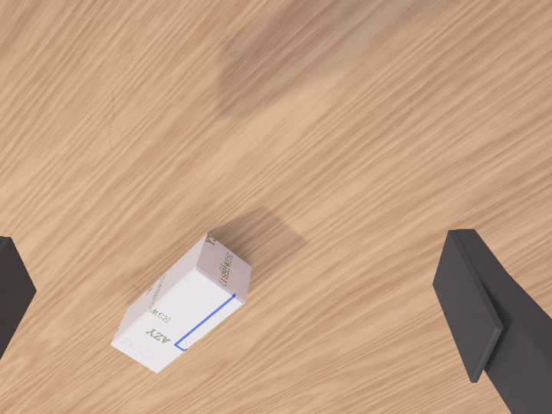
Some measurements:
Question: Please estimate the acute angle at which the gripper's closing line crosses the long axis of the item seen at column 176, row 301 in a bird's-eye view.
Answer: around 47°

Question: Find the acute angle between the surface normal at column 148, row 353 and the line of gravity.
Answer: around 0°

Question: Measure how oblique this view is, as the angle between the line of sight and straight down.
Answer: around 30°

